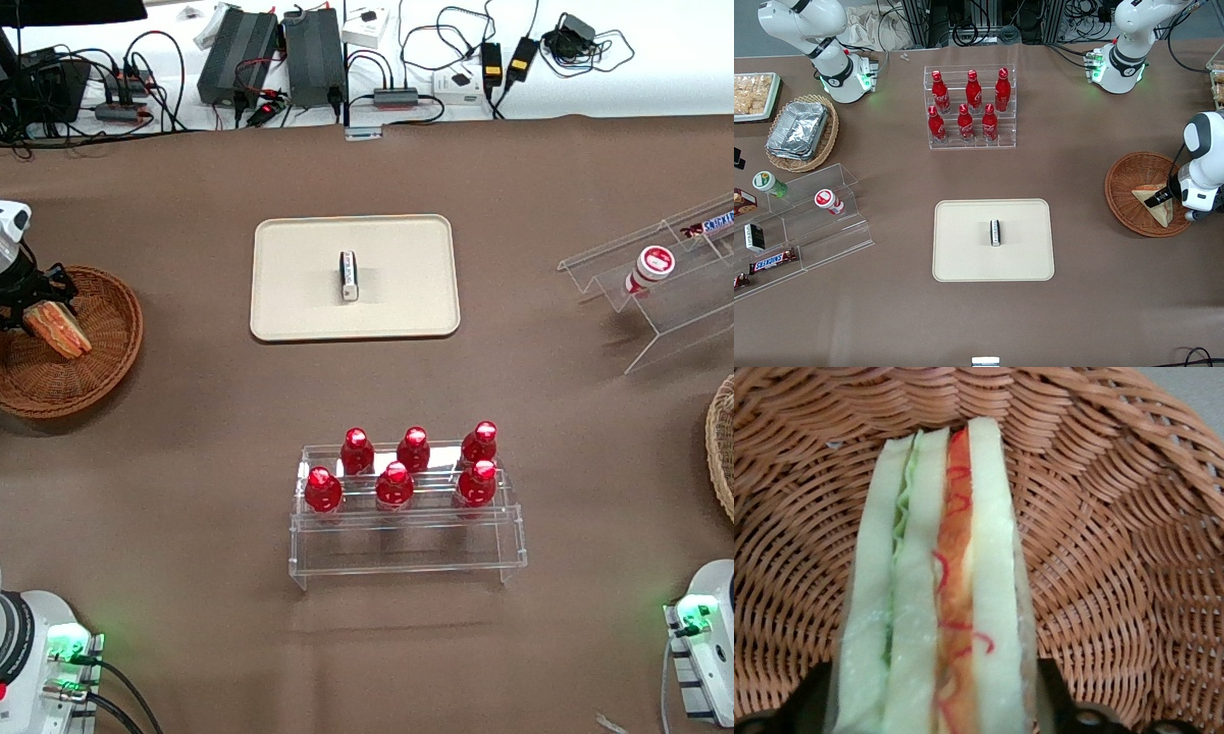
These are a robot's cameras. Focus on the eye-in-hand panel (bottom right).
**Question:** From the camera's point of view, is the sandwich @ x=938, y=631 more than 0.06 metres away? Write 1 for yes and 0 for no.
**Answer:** 1

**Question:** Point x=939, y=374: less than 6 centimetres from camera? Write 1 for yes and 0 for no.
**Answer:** 0

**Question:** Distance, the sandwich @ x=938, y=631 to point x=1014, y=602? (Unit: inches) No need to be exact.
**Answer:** 1 inch

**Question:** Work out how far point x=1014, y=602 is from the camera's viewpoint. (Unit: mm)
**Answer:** 126 millimetres

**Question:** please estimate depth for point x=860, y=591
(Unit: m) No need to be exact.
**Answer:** 0.13 metres

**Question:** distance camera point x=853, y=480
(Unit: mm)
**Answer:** 182 millimetres

